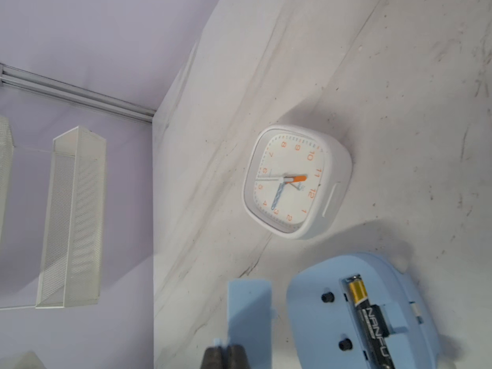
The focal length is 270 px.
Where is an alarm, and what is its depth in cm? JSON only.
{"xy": [299, 164], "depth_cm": 23.9}
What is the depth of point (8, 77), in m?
0.604
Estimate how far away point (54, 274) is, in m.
0.555
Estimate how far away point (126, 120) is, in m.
0.750
